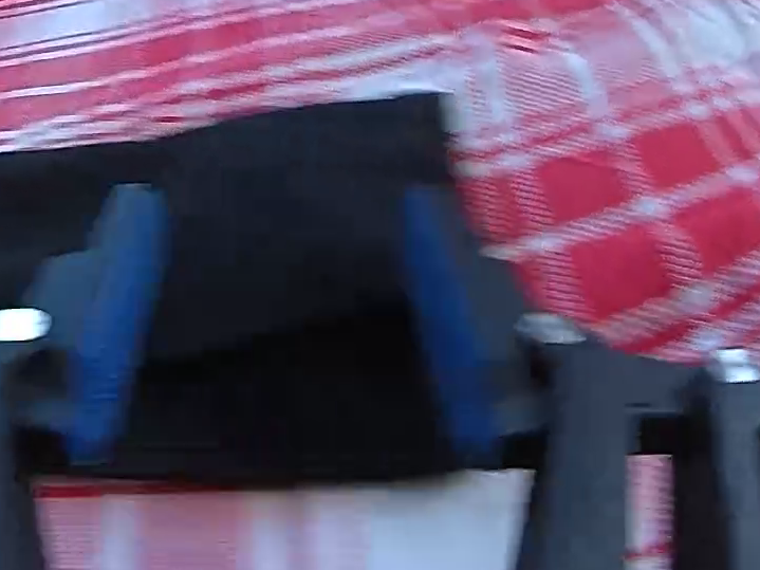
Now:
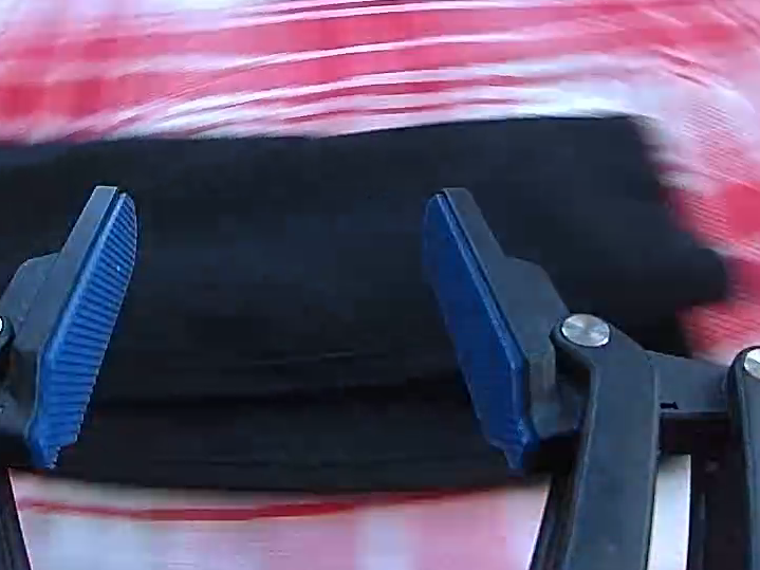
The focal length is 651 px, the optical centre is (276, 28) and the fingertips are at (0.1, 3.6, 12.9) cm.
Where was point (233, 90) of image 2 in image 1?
[83, 108]
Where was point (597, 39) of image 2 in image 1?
[438, 21]
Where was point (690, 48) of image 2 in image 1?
[541, 18]
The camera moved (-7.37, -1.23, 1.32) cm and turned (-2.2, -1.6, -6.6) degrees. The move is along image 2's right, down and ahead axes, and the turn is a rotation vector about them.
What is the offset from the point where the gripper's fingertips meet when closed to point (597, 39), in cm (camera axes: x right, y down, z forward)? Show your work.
Same point in image 1: (438, 21)
Lens distortion: too large to triangulate
Depth: about 30.3 cm
Right of the camera: about 16.4 cm
Down from the camera: about 0.6 cm
Offset = (right, down, depth) - fingertips = (16.4, 0.6, 30.3) - (0.1, 3.6, 12.9) = (16.3, -3.0, 17.4) cm
Between the fingers? no
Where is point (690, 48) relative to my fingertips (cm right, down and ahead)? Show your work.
Same point in image 1: (541, 18)
Lens distortion: too large to triangulate
Depth: about 28.3 cm
Right of the camera: about 21.1 cm
Down from the camera: about 1.0 cm
Offset = (right, down, depth) - fingertips = (21.1, 1.0, 28.3) - (0.1, 3.6, 12.9) = (21.0, -2.6, 15.4) cm
Between the fingers? no
